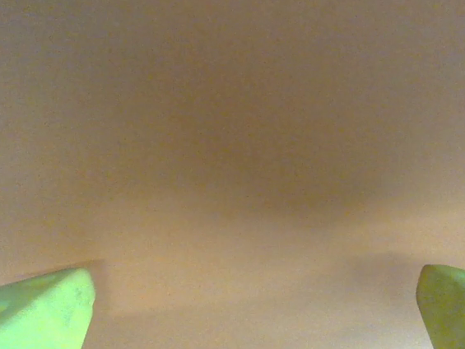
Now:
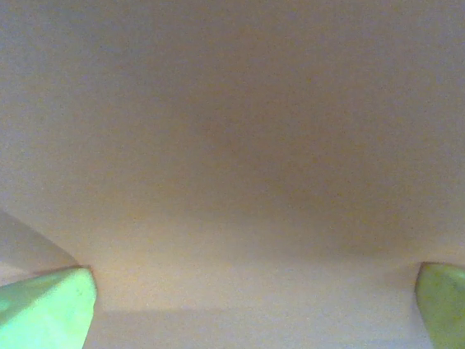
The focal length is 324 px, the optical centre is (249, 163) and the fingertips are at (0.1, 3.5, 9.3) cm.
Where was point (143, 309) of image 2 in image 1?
[139, 308]
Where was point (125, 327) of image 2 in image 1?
[122, 326]
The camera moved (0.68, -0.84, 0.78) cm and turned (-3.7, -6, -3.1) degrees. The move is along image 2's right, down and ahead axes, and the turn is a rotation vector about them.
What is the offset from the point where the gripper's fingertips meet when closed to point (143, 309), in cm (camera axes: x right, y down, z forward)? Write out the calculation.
Match in image 1: (139, 308)
Lens distortion: small
Corrected for the turn = (139, 308) rotated by (3.7, 6, 3.1) degrees = (171, 275)
Shift in y = 275 - 309 = -34 px
Pixels from centre = 275 - 163 = 112 px
Depth = (focal length * move down - pixels from centre * move ahead) / shift = (324 * (-0.84) - 112 * 0.78) / (-34) = (-272.16 - 87.36) / (-34) = -359.52 / (-34) = 10.6 cm
Right of the camera = (x - centre x) * depth / focal length = (143 - 249) * 10.6 / 324 = -3.5 cm
Down from the camera = (y - centre y) * depth / focal length = (309 - 163) * 10.6 / 324 = 4.8 cm
Offset = (right, down, depth) - fingertips = (-3.5, 4.8, 10.6) - (0.1, 3.5, 9.3) = (-3.6, 1.3, 1.3) cm
Between the fingers? maybe
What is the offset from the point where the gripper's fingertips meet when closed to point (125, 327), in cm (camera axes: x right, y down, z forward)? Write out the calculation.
Match in image 1: (122, 326)
Lens distortion: small
Corrected for the turn = (122, 326) rotated by (3.7, 6, 3.1) degrees = (155, 290)
Shift in y = 290 - 327 = -37 px
Pixels from centre = 290 - 163 = 127 px
Depth = (focal length * move down - pixels from centre * move ahead) / shift = (324 * (-0.84) - 127 * 0.78) / (-37) = (-272.16 - 99.06) / (-37) = -371.22 / (-37) = 10.0 cm
Right of the camera = (x - centre x) * depth / focal length = (125 - 249) * 10.0 / 324 = -3.8 cm
Down from the camera = (y - centre y) * depth / focal length = (327 - 163) * 10.0 / 324 = 5.1 cm
Offset = (right, down, depth) - fingertips = (-3.8, 5.1, 10.0) - (0.1, 3.5, 9.3) = (-3.9, 1.6, 0.7) cm
Between the fingers? maybe
